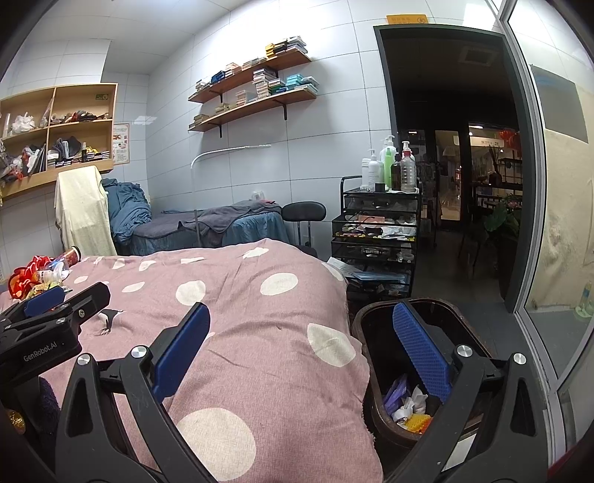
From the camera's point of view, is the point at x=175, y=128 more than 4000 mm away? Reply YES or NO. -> NO
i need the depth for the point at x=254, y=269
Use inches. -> 19 in
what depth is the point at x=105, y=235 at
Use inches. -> 49 in
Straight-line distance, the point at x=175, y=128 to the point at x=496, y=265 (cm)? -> 403 cm
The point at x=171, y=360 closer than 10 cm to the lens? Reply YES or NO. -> YES
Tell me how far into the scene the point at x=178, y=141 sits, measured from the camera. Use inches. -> 83 in
